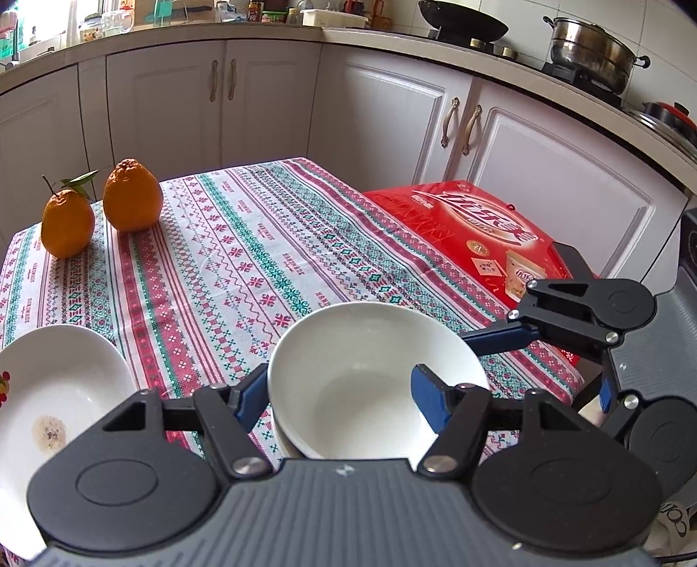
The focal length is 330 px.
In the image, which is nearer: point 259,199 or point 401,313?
point 401,313

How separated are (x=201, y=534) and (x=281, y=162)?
0.604m

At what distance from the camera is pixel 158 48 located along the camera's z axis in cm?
61.1

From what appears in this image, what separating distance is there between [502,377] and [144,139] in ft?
3.529

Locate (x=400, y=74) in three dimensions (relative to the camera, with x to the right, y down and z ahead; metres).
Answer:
(0.162, -0.632, 0.776)

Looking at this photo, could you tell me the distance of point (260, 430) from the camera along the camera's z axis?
211 millimetres

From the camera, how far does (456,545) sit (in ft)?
0.115

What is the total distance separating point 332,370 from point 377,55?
100.1cm

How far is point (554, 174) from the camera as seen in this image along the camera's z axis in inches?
23.49

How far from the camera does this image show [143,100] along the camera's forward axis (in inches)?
27.42

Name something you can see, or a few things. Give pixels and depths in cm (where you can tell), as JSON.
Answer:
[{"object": "white plate", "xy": [57, 392]}, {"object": "red carton", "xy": [474, 235], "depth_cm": 49.7}, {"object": "white bowl", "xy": [370, 374], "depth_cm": 18.9}]

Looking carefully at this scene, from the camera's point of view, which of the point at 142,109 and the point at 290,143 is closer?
the point at 142,109

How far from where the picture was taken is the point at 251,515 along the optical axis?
1.64 inches

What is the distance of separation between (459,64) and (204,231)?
2.280 feet

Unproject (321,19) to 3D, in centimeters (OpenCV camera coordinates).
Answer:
(-8.6, -98.7, 86.1)

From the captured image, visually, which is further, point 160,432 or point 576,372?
point 576,372

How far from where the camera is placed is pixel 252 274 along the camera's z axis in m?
0.331

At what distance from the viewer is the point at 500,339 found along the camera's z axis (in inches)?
6.64
